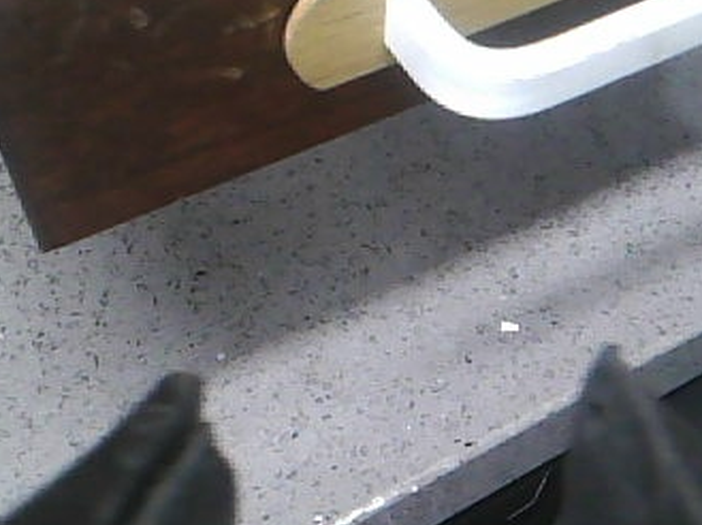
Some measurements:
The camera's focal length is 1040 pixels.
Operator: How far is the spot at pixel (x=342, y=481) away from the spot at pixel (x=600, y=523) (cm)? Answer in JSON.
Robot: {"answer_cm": 19.8}
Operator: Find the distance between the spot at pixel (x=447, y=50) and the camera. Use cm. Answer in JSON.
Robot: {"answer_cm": 18.2}
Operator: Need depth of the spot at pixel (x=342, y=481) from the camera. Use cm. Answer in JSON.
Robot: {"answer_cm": 29.9}
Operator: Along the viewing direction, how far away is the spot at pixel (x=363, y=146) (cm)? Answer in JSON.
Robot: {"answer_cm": 37.0}
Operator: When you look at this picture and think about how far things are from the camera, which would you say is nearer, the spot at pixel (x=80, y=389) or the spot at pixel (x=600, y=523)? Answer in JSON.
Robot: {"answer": "spot at pixel (x=600, y=523)"}
